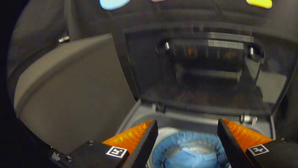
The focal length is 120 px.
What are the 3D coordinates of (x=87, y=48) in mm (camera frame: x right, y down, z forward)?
(-158, -87, 254)

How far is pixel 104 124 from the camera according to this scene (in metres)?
0.331

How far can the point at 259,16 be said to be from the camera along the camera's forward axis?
0.317 meters

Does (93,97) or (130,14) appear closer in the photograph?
(93,97)

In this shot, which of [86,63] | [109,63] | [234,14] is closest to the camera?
[86,63]

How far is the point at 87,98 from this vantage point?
0.918ft

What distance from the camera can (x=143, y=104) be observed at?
419 millimetres

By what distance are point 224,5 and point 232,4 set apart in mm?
40

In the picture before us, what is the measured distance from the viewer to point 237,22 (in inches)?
16.10

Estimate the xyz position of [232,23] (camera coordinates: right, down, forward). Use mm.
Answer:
(395, -346, 430)

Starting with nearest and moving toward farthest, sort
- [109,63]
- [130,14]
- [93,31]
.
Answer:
[109,63], [130,14], [93,31]

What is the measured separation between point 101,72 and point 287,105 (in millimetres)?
1029

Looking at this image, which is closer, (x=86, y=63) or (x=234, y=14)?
(x=86, y=63)

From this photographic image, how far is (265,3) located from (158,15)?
0.608 m

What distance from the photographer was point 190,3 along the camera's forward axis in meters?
0.461

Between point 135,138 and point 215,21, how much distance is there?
2.114 feet

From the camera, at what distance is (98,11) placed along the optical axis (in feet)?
2.340

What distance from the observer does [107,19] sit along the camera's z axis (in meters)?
0.731

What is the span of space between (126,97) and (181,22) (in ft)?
1.662

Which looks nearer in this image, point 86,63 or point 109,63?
point 86,63

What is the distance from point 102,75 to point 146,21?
1.699ft

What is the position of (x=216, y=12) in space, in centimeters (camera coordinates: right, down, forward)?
(30.5, -40.9, 43.1)

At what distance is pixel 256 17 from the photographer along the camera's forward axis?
1.088ft
